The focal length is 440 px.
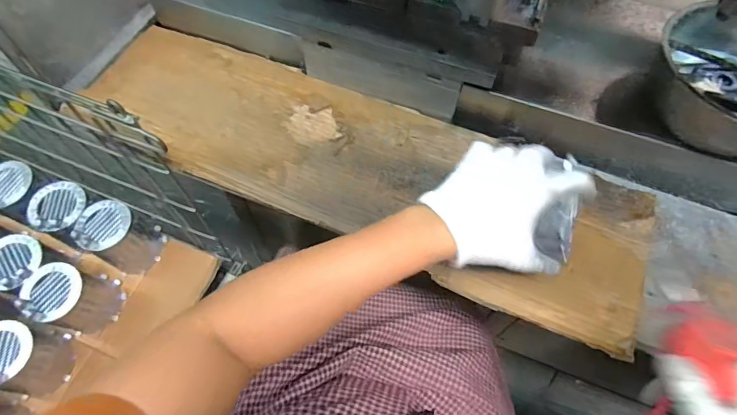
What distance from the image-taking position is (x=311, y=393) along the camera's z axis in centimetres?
50.8

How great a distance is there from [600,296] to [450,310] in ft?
0.81

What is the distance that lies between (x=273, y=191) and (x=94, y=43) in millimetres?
415

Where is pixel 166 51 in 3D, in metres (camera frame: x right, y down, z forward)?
(-0.294, -0.227, 0.641)

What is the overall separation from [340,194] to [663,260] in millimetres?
372

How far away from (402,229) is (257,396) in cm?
28.1

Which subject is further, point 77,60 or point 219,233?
point 219,233

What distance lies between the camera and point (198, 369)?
0.29m

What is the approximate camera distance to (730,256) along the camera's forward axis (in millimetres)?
500

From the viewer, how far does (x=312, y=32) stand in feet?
1.84

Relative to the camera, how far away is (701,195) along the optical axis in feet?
1.80

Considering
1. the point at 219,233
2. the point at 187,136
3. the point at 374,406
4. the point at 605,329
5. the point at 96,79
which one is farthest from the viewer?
the point at 219,233

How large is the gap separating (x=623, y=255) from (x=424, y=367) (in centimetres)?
27.5

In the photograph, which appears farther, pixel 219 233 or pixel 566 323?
pixel 219 233

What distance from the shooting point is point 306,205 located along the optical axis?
0.52 m

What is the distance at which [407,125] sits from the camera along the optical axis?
57.5cm

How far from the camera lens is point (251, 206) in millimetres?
1052

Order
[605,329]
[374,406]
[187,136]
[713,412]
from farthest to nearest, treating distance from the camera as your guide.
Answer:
[187,136] → [374,406] → [605,329] → [713,412]

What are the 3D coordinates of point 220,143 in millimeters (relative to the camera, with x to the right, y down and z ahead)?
(-188, -81, 558)

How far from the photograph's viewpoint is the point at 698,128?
1.657 ft

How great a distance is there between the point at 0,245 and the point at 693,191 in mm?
981

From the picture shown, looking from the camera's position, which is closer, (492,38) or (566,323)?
(566,323)

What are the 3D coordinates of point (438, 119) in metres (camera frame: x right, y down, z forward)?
(0.092, -0.116, 0.581)
